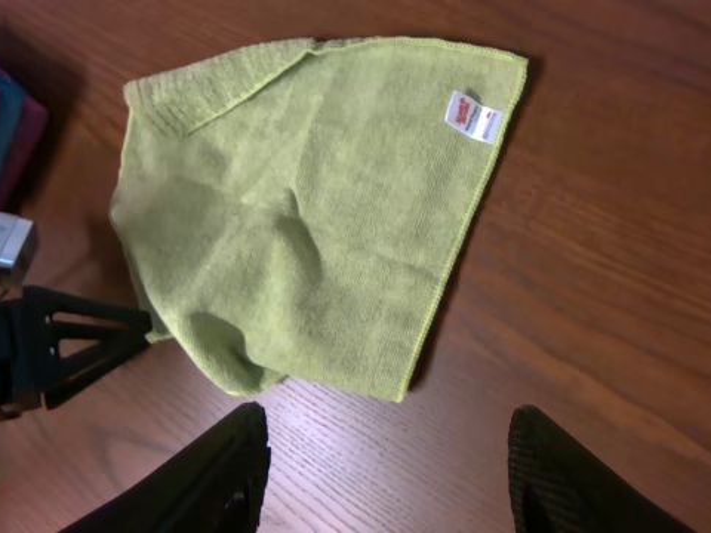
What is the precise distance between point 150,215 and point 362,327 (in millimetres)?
204

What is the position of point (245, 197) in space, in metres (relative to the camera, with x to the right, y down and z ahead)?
(-0.083, -0.052, 0.369)

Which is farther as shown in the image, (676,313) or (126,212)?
(126,212)

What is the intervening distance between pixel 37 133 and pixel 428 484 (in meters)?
0.442

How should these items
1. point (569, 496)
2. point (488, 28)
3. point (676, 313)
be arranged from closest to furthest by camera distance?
point (569, 496), point (676, 313), point (488, 28)

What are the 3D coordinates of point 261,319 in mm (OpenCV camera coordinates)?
(-66, 37, 348)

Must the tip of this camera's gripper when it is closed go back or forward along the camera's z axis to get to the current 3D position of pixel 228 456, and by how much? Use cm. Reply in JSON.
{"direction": "back", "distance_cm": 2.0}

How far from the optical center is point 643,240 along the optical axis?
26.9 centimetres

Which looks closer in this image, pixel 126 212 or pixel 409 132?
pixel 409 132

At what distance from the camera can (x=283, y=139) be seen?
35.8 centimetres

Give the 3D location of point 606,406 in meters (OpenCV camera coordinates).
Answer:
(0.148, 0.083, 0.274)

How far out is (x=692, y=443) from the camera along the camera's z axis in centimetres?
25.7

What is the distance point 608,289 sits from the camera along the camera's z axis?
0.904ft

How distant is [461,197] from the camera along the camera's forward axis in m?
0.308

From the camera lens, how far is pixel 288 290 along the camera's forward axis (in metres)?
0.343

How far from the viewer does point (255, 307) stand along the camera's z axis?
0.351 m

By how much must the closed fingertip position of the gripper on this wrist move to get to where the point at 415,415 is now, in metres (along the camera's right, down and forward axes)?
(0.034, 0.064, 0.221)

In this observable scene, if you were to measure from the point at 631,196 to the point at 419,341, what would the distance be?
6.12 inches

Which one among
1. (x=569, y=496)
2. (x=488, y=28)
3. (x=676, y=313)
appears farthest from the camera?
(x=488, y=28)

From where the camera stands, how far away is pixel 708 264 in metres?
0.257

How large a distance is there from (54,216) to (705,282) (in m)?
0.504

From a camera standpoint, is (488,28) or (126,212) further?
(126,212)

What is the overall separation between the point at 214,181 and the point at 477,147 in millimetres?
203

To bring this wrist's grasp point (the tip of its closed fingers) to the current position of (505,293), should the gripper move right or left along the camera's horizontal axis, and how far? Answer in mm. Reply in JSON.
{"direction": "right", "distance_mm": 89}

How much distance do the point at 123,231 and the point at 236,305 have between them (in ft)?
0.420

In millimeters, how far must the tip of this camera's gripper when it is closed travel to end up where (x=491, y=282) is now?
223

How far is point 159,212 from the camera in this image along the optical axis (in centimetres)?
39.7
